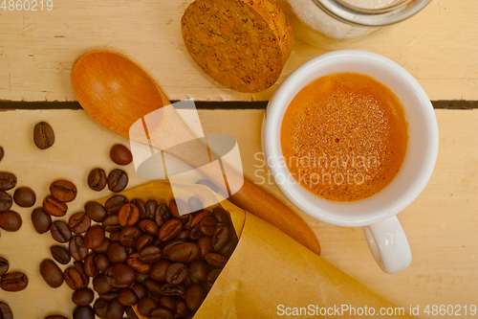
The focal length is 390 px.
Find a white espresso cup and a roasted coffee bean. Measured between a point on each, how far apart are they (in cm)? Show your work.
White espresso cup: at (403, 180), depth ≈ 13.4 cm
Roasted coffee bean: at (184, 252), depth ≈ 15.7 cm
Offset across the image ≈ 8.4 cm
Depth offset = 15.7 − 13.4 = 2.3 cm
Distance = √(offset across the image² + depth offset²) = √(8.4² + 2.3²) = 8.7 cm
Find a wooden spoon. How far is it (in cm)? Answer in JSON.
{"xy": [141, 98], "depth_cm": 15.9}
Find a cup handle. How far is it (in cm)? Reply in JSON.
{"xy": [388, 244], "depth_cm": 13.3}
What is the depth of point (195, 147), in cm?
15.6
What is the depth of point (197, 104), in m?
0.163
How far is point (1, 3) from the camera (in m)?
0.162
